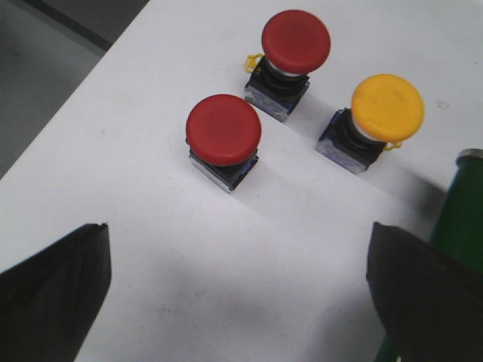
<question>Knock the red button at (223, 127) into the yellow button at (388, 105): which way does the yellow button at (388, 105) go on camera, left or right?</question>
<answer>right</answer>
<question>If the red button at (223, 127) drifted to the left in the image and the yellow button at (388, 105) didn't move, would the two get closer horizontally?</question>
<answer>no</answer>
